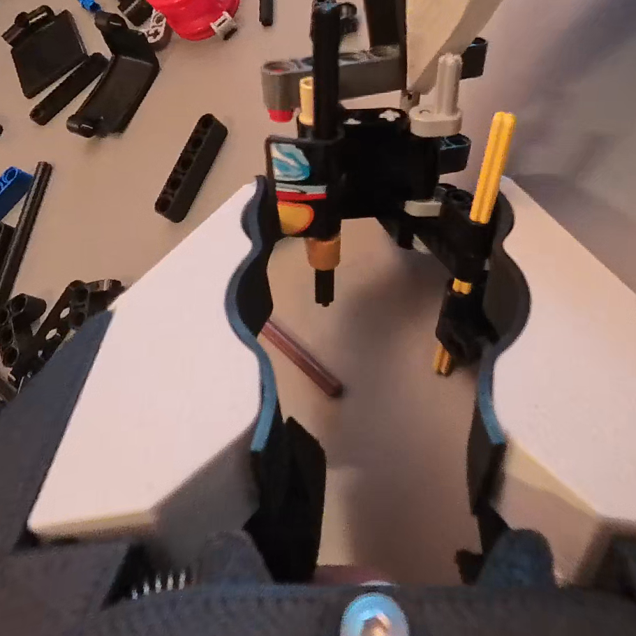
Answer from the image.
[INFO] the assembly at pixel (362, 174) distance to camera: 12.0 cm
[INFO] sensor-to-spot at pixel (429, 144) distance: 11.6 cm
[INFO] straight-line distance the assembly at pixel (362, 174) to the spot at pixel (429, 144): 1.6 cm
